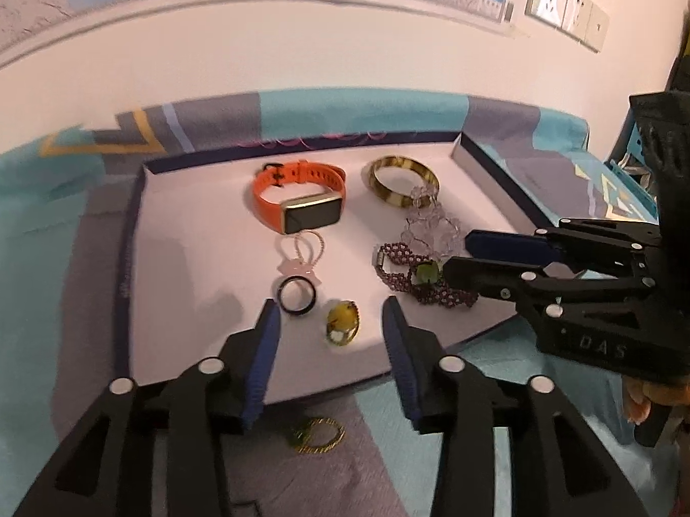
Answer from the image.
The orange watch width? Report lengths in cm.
6.0 cm
